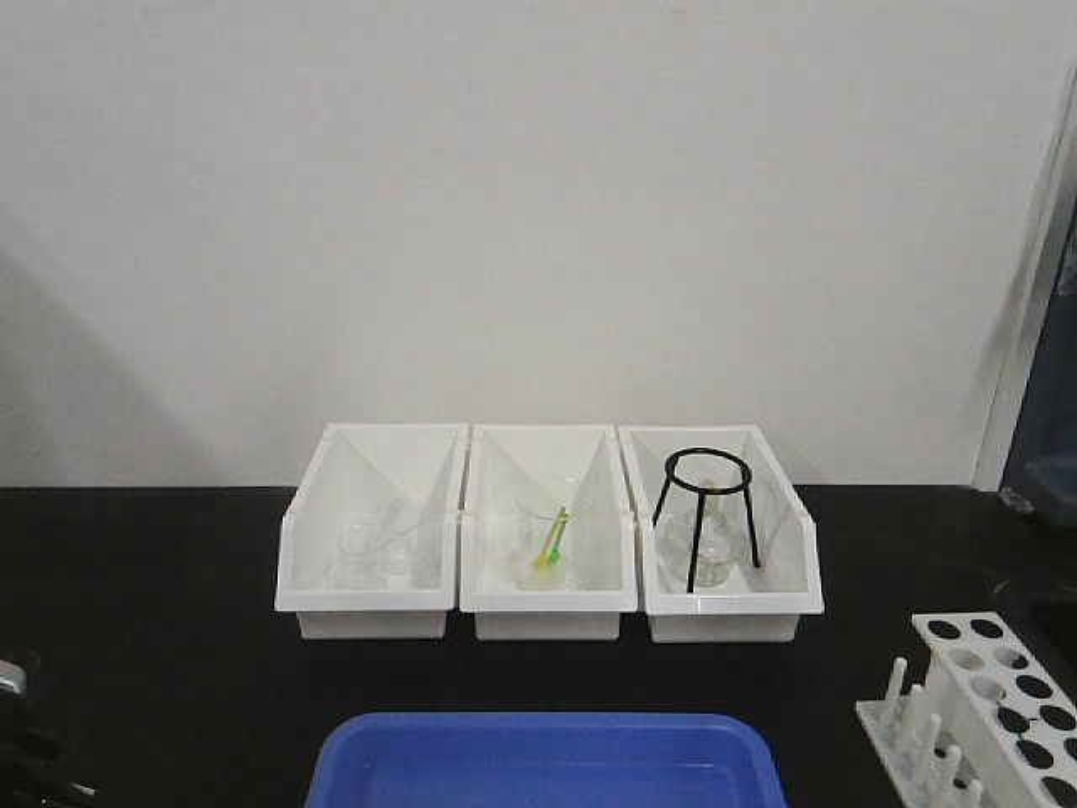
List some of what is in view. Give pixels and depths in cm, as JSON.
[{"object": "glass beaker with droppers", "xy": [549, 515], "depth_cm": 92.2}, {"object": "round glass flask", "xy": [716, 564], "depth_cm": 83.7}, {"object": "black metal tripod stand", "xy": [670, 468], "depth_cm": 89.7}, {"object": "grey blue drying pegboard", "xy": [1042, 463], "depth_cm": 95.6}, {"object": "clear glassware in left bin", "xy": [371, 552], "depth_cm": 85.7}]
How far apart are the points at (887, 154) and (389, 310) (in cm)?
54.8
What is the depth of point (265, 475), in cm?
99.4
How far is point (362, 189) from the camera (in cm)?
85.5
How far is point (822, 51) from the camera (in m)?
0.81
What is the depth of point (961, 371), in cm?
94.8
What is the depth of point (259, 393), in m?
0.95
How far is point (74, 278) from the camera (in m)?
0.90
